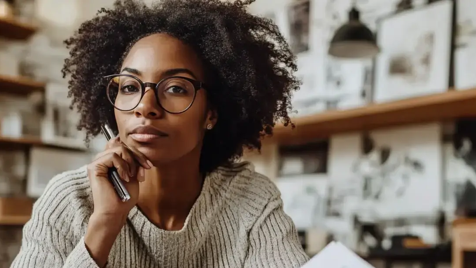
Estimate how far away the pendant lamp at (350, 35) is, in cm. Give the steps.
Endpoints: (354, 6), (354, 58)
Real size ≈ 21.0 cm
Apparent size = 58 - 6 = 52 px
Focal length ≈ 510 px
Depth = focal length * real size / apparent size = 510 * 21.0 / 52 = 206.0 cm
